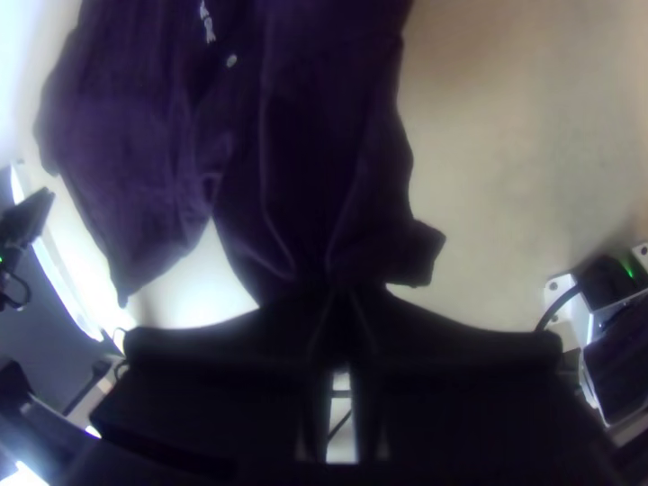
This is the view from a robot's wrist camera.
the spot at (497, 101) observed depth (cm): 16
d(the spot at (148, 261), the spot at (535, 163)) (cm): 43
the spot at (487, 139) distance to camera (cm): 18
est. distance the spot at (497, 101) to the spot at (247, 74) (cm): 17
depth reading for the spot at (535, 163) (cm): 17
